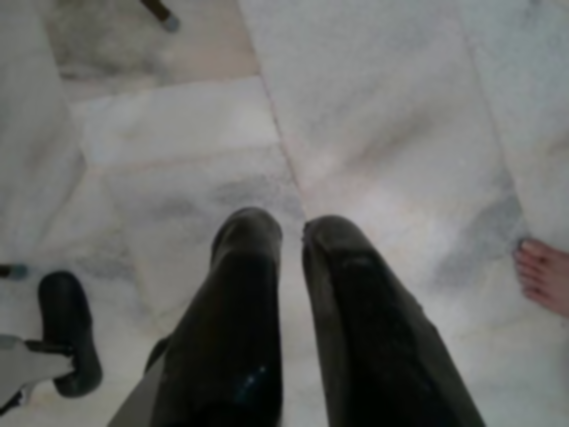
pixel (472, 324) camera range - 25.3 in
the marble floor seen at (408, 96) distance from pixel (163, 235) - 17.4 in
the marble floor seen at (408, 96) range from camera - 24.7 in
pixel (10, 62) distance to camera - 25.1 in
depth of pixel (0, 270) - 24.2 in
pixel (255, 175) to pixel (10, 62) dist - 17.2 in
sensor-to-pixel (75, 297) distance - 24.9 in
